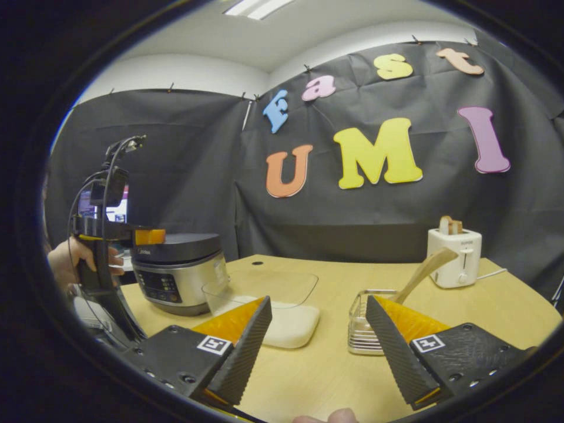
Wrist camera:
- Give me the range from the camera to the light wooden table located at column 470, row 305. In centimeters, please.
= 21.6
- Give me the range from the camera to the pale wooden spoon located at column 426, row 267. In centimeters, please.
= 18.4
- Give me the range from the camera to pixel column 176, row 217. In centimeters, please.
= 109.0
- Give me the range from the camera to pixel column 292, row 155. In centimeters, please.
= 101.8
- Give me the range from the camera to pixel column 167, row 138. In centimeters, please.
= 102.0
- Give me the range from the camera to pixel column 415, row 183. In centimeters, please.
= 57.1
